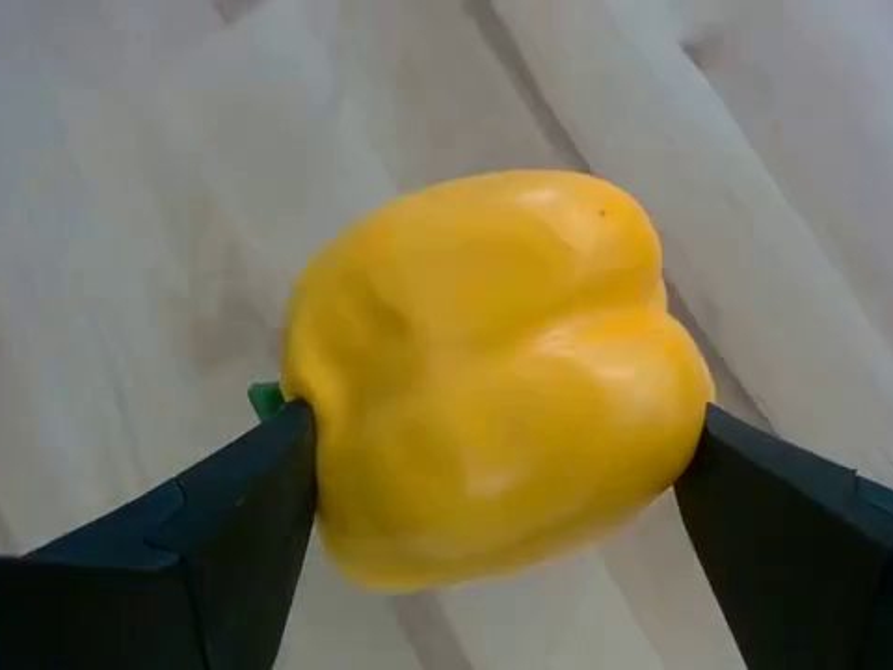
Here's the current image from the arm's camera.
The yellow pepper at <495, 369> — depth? 0.088 m.
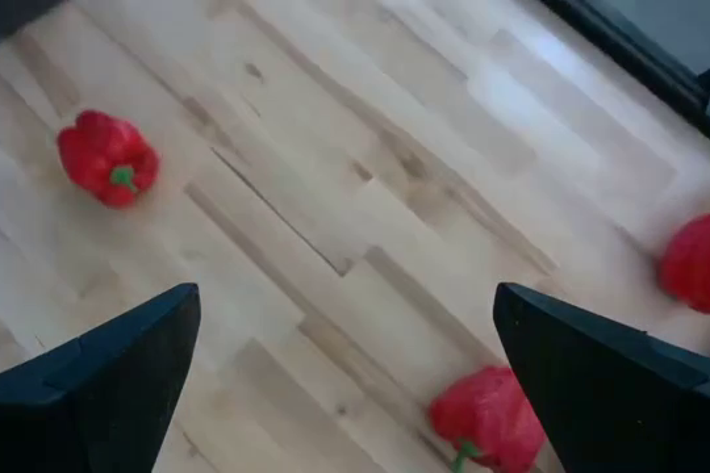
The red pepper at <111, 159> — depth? 0.322 m.
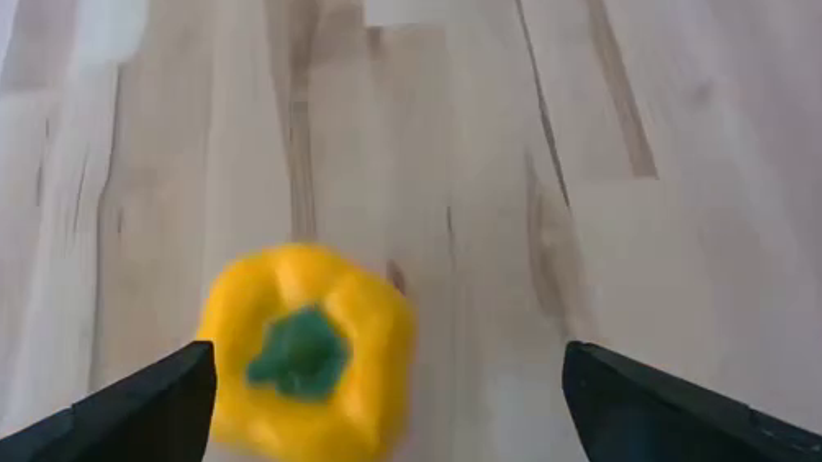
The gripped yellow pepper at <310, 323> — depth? 0.164 m.
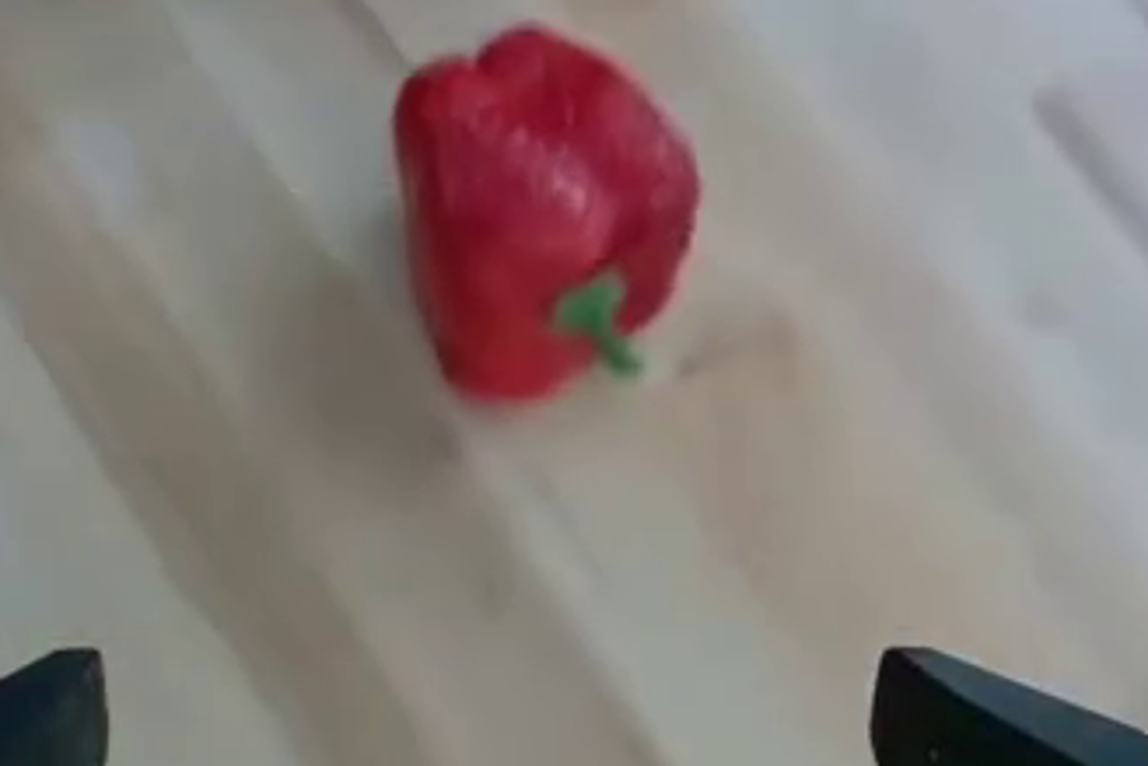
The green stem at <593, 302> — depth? 0.245 m.
